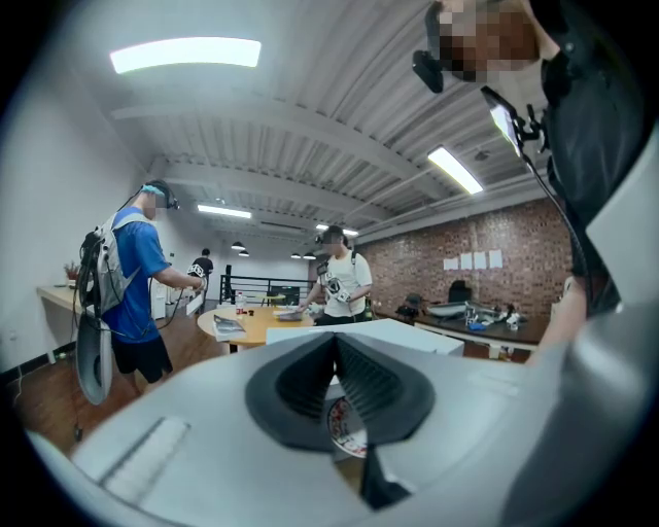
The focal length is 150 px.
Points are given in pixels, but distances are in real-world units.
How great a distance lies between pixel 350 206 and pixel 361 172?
0.926m

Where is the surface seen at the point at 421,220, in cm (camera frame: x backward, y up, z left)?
(-328.4, 87.7, -211.1)

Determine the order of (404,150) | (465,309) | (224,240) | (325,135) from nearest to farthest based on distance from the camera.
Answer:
(465,309), (325,135), (404,150), (224,240)

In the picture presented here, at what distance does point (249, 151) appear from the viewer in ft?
6.299

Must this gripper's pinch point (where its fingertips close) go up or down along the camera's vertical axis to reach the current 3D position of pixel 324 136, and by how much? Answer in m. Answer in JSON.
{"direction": "up", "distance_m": 1.383}

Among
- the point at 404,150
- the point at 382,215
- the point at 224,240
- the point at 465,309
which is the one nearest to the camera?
the point at 465,309

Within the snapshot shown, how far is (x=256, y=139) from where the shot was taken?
5.581ft

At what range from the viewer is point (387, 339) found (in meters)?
0.367

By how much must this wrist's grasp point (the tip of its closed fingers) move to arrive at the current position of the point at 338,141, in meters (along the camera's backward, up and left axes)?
(-1.400, 1.368, -0.073)

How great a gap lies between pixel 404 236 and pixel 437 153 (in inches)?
108.34

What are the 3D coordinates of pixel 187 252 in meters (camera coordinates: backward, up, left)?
(-3.278, 0.149, 3.793)

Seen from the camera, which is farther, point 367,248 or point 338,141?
point 367,248

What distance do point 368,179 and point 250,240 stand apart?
394.6 cm

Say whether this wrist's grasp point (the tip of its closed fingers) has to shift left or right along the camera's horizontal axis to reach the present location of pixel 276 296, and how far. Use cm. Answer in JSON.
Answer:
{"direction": "left", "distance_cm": 102.3}

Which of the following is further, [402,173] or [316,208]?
[316,208]

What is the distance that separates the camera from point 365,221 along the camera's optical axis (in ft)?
15.152

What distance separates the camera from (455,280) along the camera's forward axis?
2.505 metres

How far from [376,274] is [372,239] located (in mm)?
1111

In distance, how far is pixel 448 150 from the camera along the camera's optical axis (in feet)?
3.626

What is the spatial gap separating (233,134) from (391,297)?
4.605m

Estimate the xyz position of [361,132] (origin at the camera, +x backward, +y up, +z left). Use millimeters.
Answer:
(-1619, 1581, -387)

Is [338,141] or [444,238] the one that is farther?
[444,238]

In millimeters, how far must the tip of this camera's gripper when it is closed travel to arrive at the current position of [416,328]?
448

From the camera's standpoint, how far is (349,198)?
10.847ft

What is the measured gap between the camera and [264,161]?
2.163 meters

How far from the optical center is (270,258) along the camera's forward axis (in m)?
4.840

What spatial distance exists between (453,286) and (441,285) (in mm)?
337
